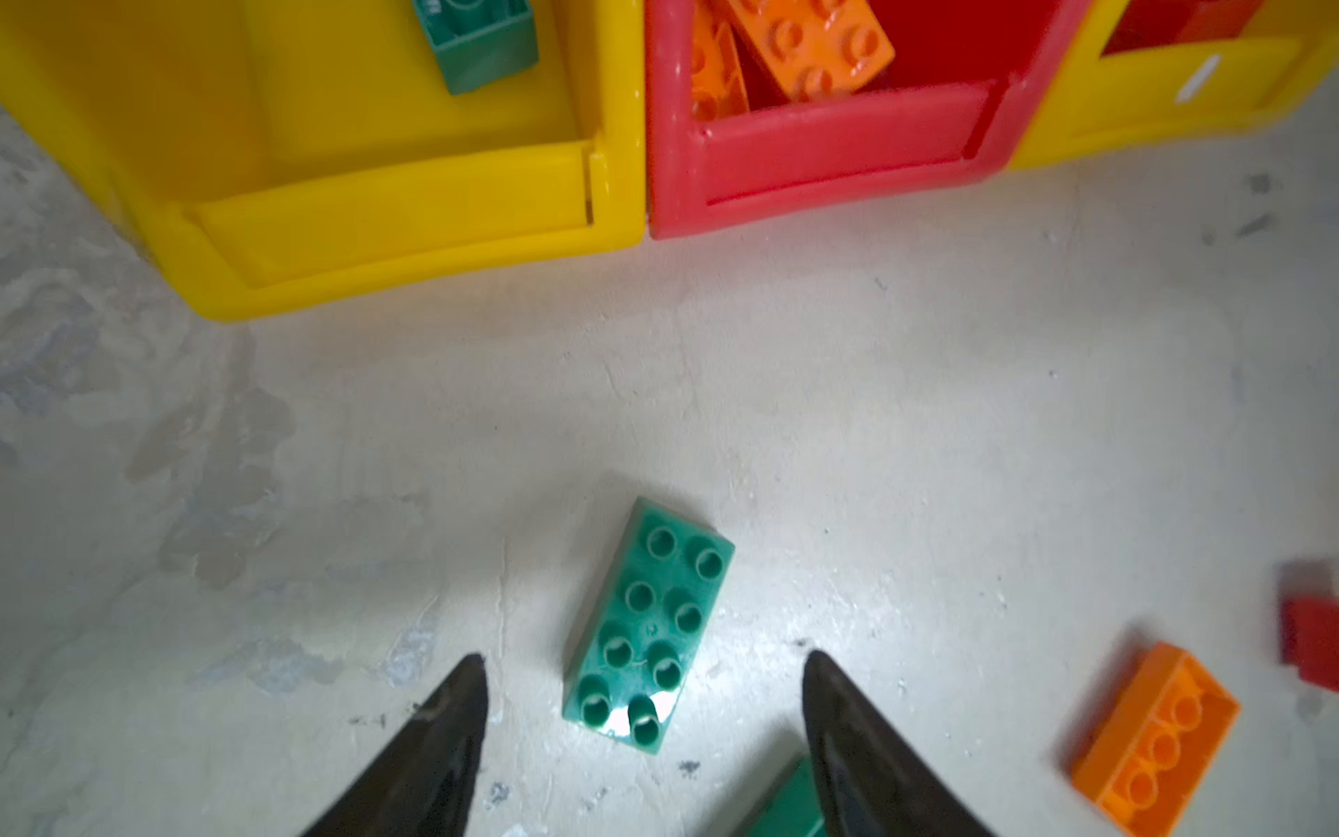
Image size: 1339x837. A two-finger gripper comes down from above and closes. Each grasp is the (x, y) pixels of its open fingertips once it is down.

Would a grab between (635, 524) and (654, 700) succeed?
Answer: No

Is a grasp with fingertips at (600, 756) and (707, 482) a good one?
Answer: Yes

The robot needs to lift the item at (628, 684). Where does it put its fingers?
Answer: [[570, 578], [717, 643]]

